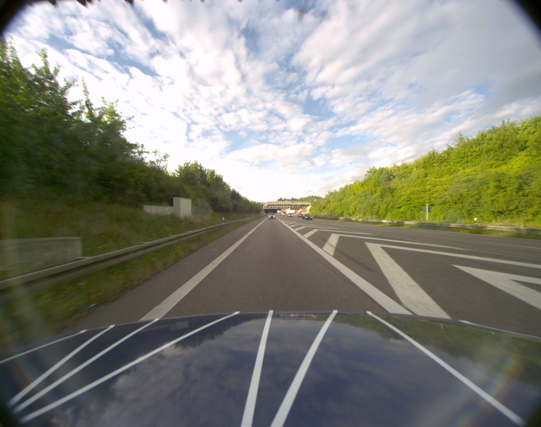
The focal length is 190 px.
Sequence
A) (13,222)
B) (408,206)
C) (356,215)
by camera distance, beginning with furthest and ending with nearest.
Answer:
(356,215), (408,206), (13,222)

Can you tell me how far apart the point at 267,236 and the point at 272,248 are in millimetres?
4936

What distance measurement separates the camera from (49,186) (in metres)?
9.70

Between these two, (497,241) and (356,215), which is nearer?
(497,241)

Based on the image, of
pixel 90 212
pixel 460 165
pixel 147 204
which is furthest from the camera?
pixel 460 165

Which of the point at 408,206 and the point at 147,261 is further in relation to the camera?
the point at 408,206

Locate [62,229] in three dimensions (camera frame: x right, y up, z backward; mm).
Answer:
(-7549, -517, -6856)

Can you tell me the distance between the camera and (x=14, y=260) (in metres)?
4.09

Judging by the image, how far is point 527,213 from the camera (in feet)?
56.5

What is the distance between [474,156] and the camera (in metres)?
30.2

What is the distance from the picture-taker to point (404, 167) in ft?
148

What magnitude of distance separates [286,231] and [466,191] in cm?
2222

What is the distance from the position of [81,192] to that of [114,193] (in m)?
1.95

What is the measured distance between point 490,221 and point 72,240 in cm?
3264

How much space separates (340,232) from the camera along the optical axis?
15.5 m

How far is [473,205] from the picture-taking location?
21117 millimetres

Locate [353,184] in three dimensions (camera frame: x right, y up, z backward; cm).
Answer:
(2922, 1120, -6822)

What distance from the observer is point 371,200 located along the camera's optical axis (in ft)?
133

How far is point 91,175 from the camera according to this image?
35.1 ft

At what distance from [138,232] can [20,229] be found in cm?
407

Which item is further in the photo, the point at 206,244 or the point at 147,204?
the point at 147,204

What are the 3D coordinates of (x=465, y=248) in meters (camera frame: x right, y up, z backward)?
(8.77, -1.48, -8.57)

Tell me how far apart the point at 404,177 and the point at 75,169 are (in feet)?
178
